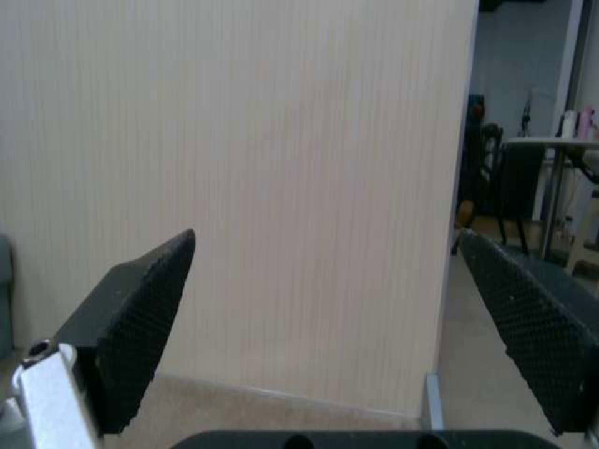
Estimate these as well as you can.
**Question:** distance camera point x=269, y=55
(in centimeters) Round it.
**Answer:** 64 cm

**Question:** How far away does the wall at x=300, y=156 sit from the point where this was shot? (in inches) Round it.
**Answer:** 26 in

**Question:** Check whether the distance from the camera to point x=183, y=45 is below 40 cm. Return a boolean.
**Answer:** false

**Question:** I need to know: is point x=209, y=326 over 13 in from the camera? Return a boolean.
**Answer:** true

